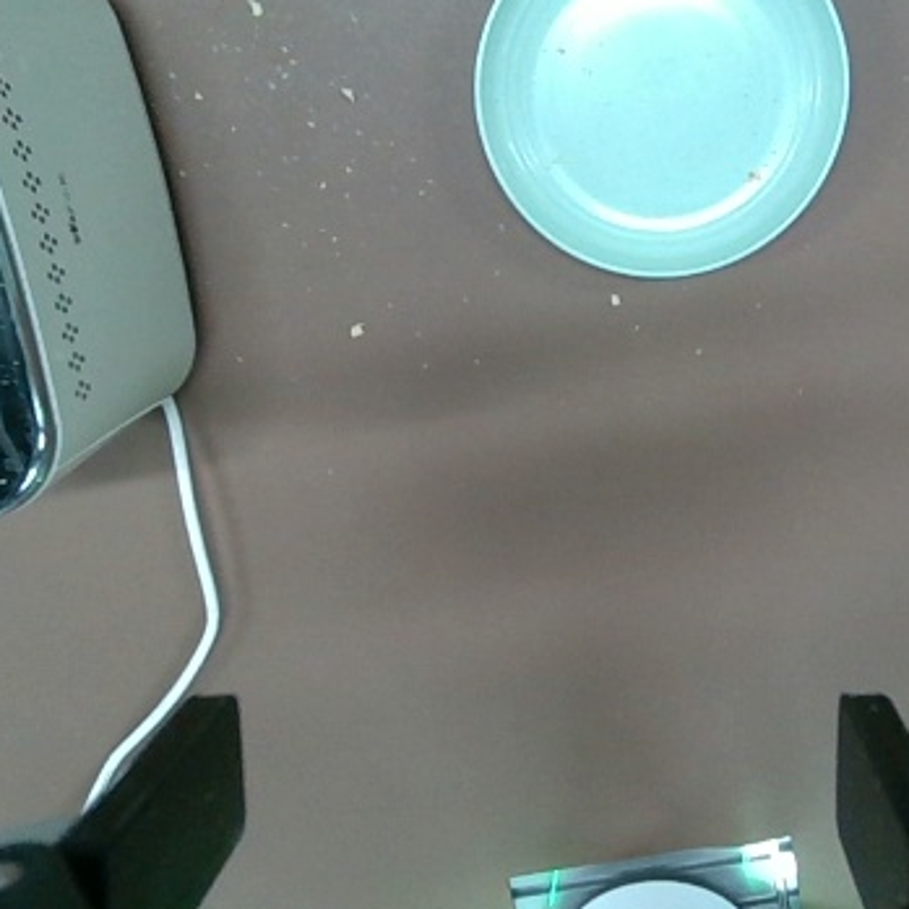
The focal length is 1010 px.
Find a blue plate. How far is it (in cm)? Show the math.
Position in the image: (665, 50)
Endpoints: (477, 87), (847, 87)
Apparent size = 847 - 477 = 370 px
Actual size ≈ 19.7 cm
Depth = focal length * actual size / apparent size = 1010 * 19.7 / 370 = 53.8 cm
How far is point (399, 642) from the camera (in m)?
0.637
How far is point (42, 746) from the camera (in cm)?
65.0
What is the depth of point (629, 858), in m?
0.680
